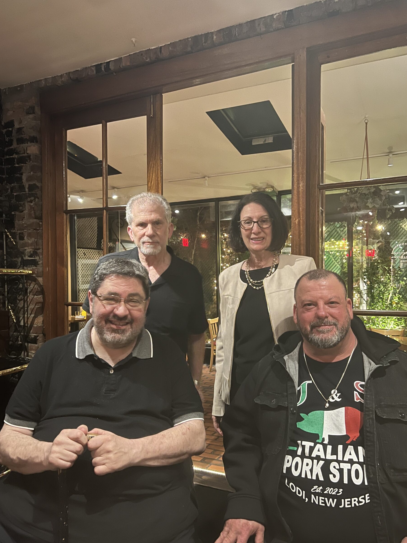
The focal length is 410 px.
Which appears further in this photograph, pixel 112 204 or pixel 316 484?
pixel 112 204

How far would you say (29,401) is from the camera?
5.06 ft

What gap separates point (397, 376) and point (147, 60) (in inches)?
84.7

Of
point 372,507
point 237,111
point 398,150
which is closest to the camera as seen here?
point 372,507

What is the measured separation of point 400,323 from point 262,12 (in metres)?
1.68

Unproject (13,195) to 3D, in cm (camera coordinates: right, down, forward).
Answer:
(-135, -54, 296)

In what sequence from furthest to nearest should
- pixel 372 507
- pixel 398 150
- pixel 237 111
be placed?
pixel 237 111, pixel 398 150, pixel 372 507

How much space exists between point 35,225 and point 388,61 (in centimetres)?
234

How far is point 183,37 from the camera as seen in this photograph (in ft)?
7.64

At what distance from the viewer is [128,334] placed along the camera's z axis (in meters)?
1.56

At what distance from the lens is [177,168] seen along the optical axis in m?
2.50

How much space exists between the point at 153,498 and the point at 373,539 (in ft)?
2.51

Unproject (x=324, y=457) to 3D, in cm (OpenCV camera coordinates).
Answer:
(43, 67, 147)

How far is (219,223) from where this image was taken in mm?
2330

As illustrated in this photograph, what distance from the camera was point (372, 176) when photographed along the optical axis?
2.01m

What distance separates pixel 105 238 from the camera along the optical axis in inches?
101

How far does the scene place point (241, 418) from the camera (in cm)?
168

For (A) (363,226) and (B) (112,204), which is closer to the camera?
(A) (363,226)

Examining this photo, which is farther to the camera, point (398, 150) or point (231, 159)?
point (231, 159)

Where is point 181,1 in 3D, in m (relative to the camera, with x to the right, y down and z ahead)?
(-0.11, -1.30, 2.02)

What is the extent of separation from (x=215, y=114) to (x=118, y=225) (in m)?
0.85

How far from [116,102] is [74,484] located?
7.20 ft

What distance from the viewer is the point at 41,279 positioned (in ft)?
9.45
